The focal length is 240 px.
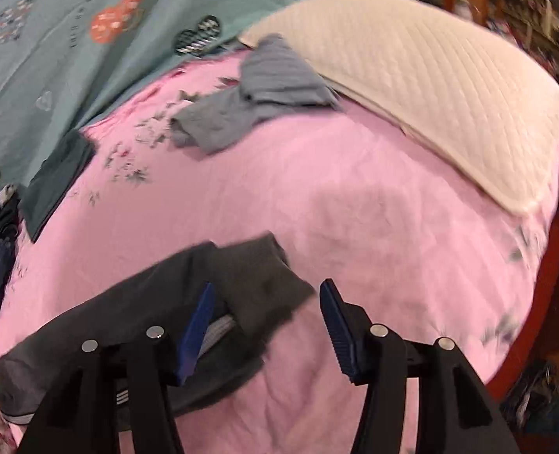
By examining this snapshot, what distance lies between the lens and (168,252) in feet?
0.831

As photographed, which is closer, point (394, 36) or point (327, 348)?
point (327, 348)

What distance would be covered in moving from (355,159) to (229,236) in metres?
0.177

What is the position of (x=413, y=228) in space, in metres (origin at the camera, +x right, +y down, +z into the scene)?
(0.138, 0.001, 0.219)

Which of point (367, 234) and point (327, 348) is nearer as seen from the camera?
point (327, 348)

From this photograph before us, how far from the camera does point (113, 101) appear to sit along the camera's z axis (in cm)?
43.7

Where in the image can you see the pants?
[194,294]

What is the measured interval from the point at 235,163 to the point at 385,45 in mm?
331

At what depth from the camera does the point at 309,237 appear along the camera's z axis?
0.235 m

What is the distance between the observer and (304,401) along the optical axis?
0.157 meters

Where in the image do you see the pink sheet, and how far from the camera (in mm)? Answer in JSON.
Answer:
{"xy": [350, 204], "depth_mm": 247}

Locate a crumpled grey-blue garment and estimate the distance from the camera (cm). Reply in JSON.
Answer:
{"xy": [256, 91], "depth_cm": 34.5}

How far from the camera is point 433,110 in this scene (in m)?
0.259

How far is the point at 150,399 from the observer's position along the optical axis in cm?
4.2

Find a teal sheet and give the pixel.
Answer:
[57,48]

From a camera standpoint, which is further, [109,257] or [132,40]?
[132,40]

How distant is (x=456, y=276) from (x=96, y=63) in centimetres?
74.0

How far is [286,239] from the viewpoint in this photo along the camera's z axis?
238 millimetres

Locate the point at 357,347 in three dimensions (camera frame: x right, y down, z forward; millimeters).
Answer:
(26, 40, 70)

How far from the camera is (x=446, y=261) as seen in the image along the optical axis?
0.637 ft

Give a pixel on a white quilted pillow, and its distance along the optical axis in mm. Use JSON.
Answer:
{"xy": [428, 95], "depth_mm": 261}

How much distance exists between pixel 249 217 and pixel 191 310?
0.178m
